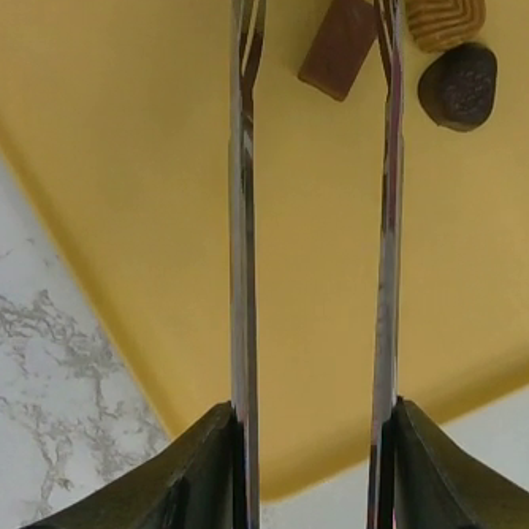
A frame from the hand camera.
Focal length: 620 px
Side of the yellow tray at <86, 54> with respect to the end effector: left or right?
Left.

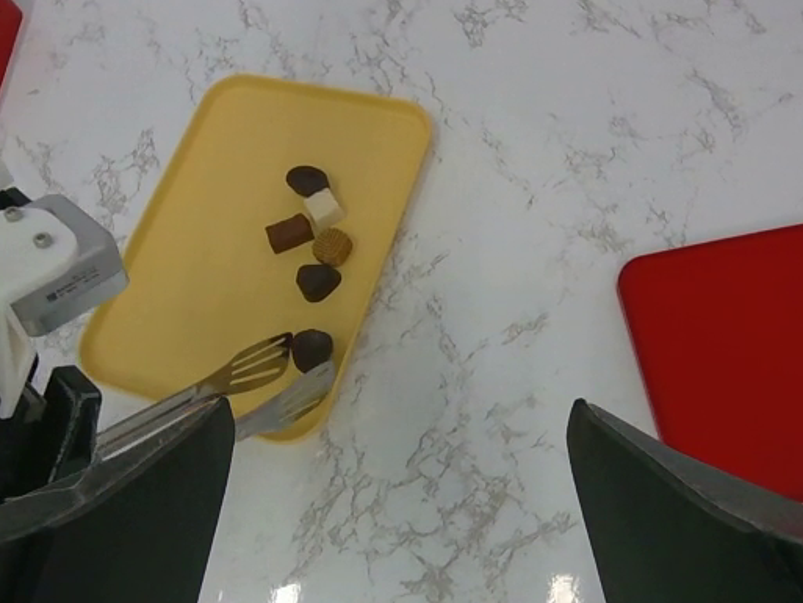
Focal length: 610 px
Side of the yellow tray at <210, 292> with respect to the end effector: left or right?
Left.

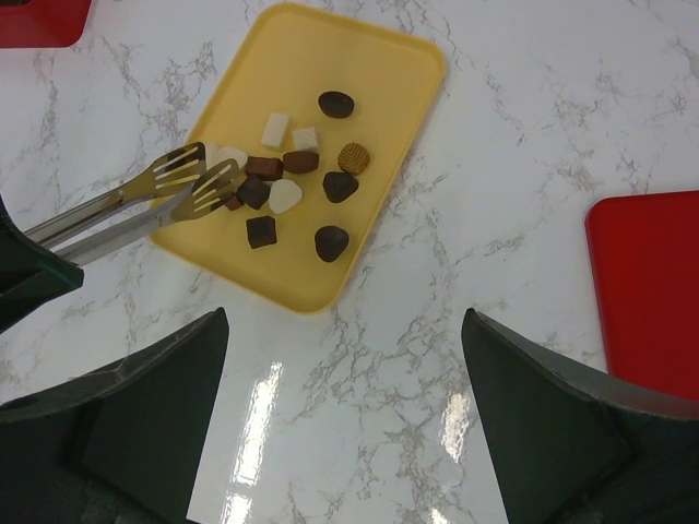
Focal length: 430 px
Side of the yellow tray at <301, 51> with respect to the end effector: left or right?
Left.

